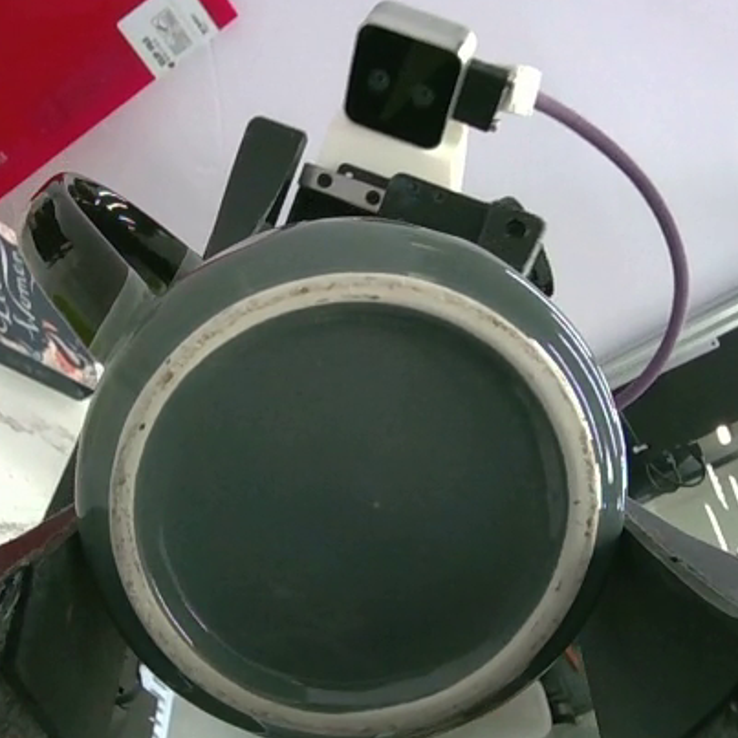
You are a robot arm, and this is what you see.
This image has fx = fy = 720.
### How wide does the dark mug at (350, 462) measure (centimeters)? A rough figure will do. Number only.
8

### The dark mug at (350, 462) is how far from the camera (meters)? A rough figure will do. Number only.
0.10

